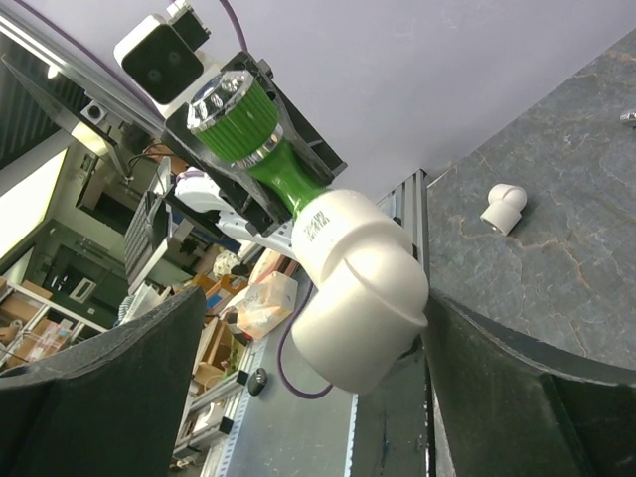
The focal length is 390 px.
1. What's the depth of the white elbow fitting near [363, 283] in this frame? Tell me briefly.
Around 11.1 cm.
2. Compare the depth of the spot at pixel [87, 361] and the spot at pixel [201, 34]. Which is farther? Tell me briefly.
My answer is the spot at pixel [201, 34].
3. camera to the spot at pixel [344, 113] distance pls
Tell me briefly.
I'd say 73.0 cm.
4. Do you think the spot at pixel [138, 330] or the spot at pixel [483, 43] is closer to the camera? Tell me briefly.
The spot at pixel [138, 330] is nearer the lens.
